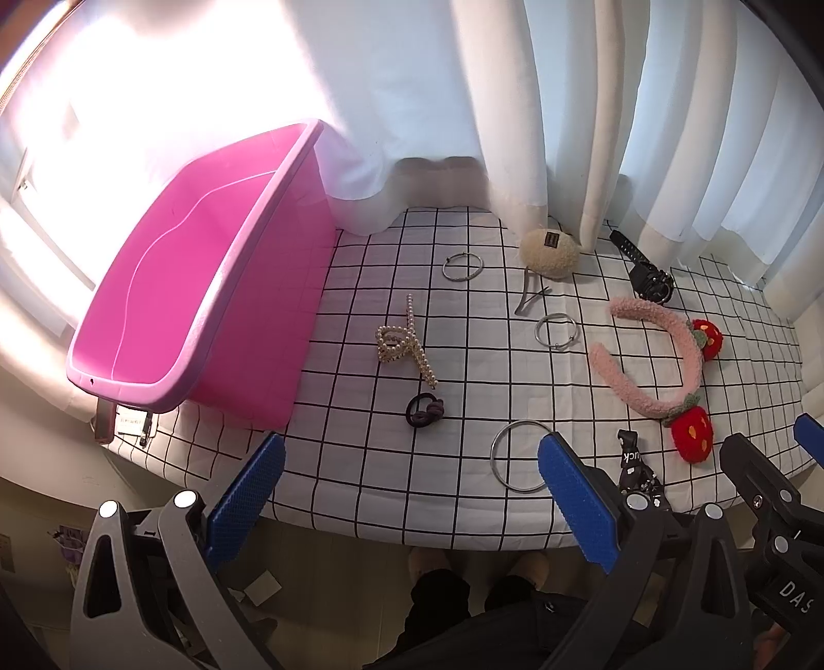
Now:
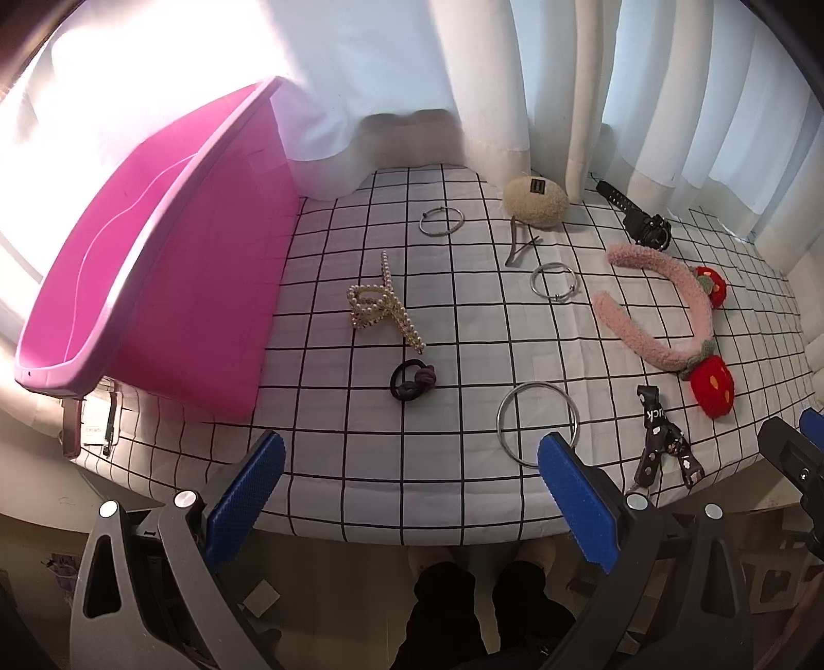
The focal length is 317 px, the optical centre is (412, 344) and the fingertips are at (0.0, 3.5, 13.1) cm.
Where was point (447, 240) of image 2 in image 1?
[466, 286]
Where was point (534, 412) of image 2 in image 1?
[523, 445]
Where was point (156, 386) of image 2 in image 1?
[205, 400]
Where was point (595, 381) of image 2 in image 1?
[581, 423]
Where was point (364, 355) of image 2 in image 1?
[386, 385]
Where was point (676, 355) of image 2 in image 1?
[659, 405]
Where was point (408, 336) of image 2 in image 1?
[424, 373]
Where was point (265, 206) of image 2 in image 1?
[306, 239]
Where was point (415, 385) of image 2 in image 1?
[426, 415]
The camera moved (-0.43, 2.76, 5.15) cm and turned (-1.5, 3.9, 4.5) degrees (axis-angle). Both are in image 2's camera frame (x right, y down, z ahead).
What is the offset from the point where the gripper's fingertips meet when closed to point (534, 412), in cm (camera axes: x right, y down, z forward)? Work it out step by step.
In image 1: (523, 445)
Lens distortion: too large to triangulate
Depth ≈ 24.4 cm
Right of the camera ≈ 10.0 cm
Down from the camera ≈ 5.6 cm
From the fingertips = (right, down, depth) - fingertips = (10.0, 5.6, 24.4) - (0.0, 3.5, 13.1) = (10.0, 2.1, 11.3) cm
If I closed now, would that point be between the fingertips? no
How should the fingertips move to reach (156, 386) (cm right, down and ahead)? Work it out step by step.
In image 1: (205, 400)
Lens distortion: too large to triangulate
Depth ≈ 14.5 cm
Right of the camera ≈ -15.6 cm
Down from the camera ≈ 2.6 cm
From the fingertips = (right, down, depth) - fingertips = (-15.6, 2.6, 14.5) - (0.0, 3.5, 13.1) = (-15.6, -0.9, 1.4) cm
If I closed now, would that point be between the fingertips? no
